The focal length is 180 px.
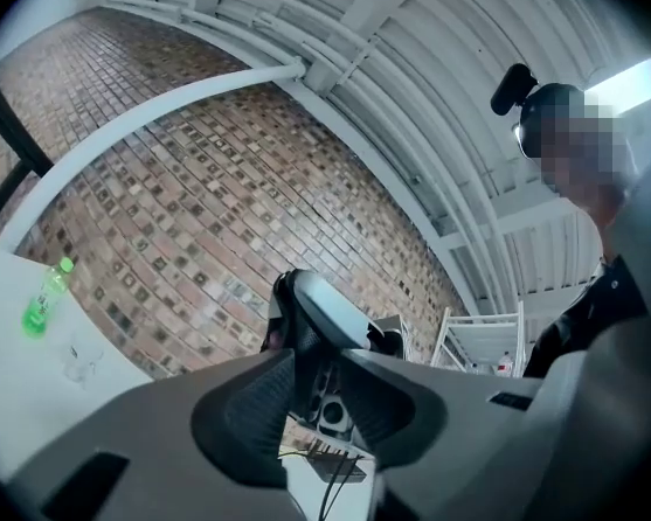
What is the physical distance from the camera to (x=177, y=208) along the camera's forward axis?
22.18 inches

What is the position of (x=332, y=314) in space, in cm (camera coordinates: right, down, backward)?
(0.6, 4.2, -13.2)

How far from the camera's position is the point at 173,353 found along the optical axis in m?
0.47

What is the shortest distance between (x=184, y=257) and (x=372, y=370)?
0.73 m

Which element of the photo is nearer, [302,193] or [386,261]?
[302,193]

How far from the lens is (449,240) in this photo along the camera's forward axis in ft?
5.32

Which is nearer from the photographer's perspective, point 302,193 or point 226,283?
point 226,283

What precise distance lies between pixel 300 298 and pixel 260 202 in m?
0.76

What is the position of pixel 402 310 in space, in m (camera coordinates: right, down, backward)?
(0.519, 0.334, -1.125)

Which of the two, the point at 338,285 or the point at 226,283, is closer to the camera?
the point at 226,283

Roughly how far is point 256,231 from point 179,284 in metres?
0.38

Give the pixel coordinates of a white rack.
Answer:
(480, 339)

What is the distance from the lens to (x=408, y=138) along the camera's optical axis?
112.3cm

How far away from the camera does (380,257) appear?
110.5 centimetres

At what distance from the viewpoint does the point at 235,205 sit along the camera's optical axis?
69.8 cm

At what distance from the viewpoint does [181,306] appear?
51.8 cm

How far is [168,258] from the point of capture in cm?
52.2

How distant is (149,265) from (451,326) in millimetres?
1962
